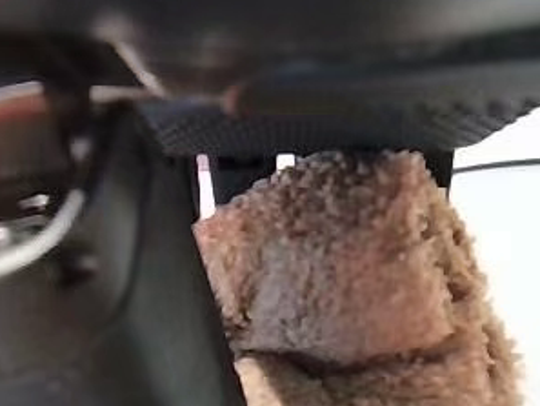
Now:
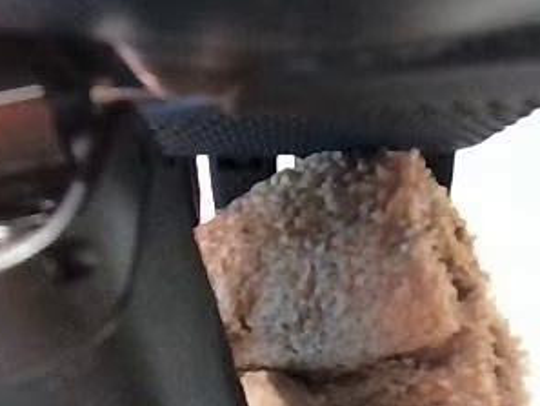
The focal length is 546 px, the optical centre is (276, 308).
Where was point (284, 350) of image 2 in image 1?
moved
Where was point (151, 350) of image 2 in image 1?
on the gripper
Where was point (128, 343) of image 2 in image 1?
on the gripper
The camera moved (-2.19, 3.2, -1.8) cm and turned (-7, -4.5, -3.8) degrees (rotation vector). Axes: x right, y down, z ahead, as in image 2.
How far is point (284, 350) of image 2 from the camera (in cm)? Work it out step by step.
Match in image 1: it moved, so can't triangulate
Estimated depth ≈ 8.4 cm
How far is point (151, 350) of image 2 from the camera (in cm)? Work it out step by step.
Match in image 1: it moves with the camera, so can't triangulate
Estimated depth ≈ 6.0 cm
